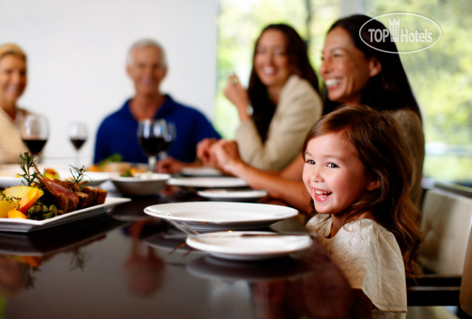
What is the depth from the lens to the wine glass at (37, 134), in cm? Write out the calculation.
Edges: (35, 114), (35, 155)
True size across the line of sight ≈ 14.9 cm
Size in the image = 155 − 114 = 41 px
Focal length ≈ 440 px
Distance from the camera = focal length × true size ÷ size in the image = 440 × 14.9 ÷ 41 = 159.9 cm
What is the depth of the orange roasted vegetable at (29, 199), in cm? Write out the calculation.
Edges: (39, 189), (19, 210)
True size across the line of sight ≈ 5.0 cm
Size in the image = √((39 − 19)² + (210 − 189)²) = 29 px
Distance from the camera = focal length × true size ÷ size in the image = 440 × 5.0 ÷ 29 = 75.9 cm
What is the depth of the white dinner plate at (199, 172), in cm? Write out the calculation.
Edges: (180, 172), (221, 172)
True size across the line of sight ≈ 20.0 cm
Size in the image = 221 − 180 = 41 px
Distance from the camera = focal length × true size ÷ size in the image = 440 × 20.0 ÷ 41 = 214.6 cm
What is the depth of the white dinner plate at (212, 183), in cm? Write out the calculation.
Edges: (166, 182), (246, 182)
True size across the line of sight ≈ 29.0 cm
Size in the image = 246 − 166 = 80 px
Distance from the camera = focal length × true size ÷ size in the image = 440 × 29.0 ÷ 80 = 159.5 cm
